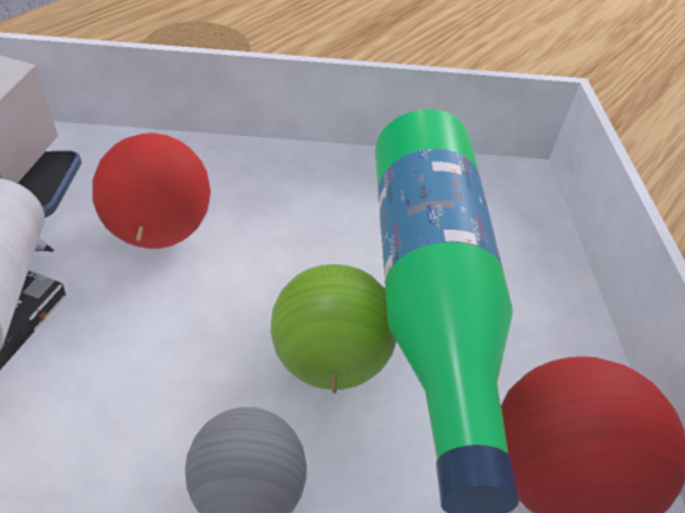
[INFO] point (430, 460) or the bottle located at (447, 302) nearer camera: The bottle located at (447, 302).
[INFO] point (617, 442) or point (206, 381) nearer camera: Point (617, 442).
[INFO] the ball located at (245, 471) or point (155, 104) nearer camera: The ball located at (245, 471).
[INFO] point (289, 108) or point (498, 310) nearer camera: Point (498, 310).
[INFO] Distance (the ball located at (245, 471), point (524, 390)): 134 millimetres.
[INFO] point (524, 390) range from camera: 323 millimetres.
